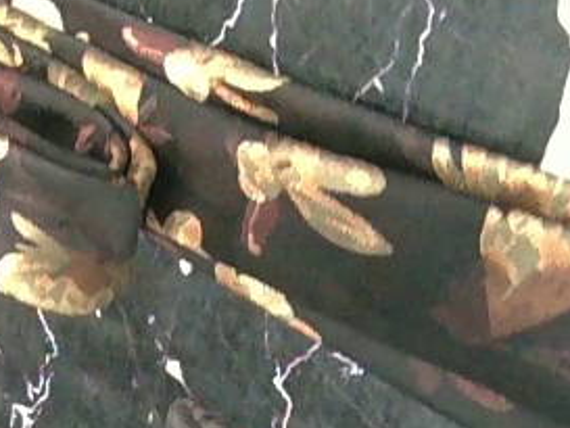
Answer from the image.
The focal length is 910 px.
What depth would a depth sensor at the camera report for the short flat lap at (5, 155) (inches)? 6.5 inches
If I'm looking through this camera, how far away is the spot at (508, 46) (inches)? 6.6 inches
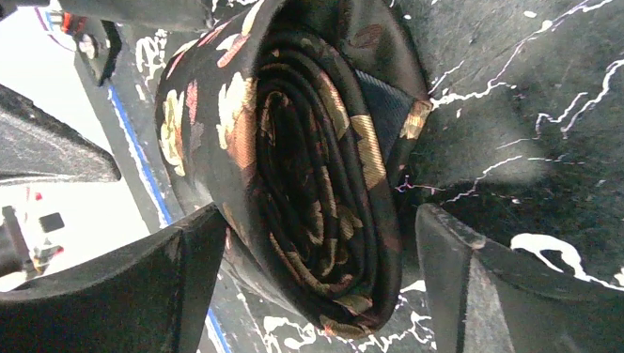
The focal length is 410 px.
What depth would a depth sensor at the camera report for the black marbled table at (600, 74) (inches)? 3.9 inches
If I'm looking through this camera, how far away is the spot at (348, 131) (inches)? 5.7 inches
